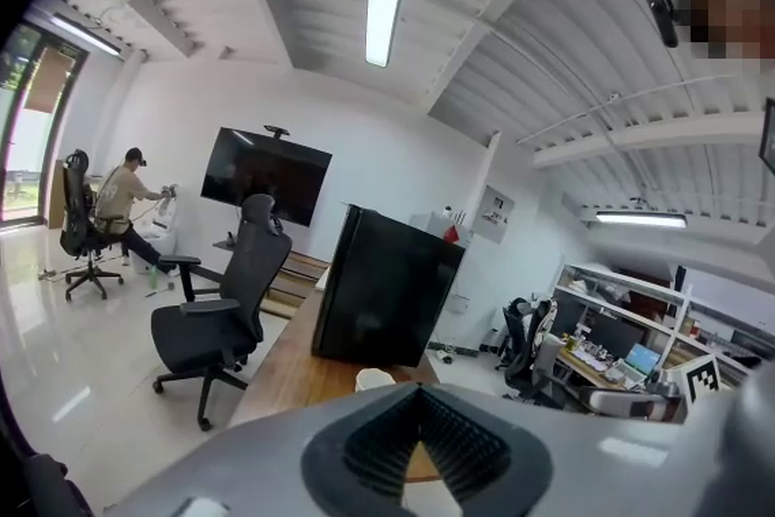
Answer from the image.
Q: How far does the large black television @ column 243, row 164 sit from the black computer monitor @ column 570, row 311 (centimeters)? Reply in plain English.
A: approx 470cm
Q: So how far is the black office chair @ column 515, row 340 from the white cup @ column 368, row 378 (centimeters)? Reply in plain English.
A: 242cm or so.
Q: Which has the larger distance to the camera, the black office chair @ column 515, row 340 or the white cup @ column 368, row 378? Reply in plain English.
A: The black office chair is deeper.
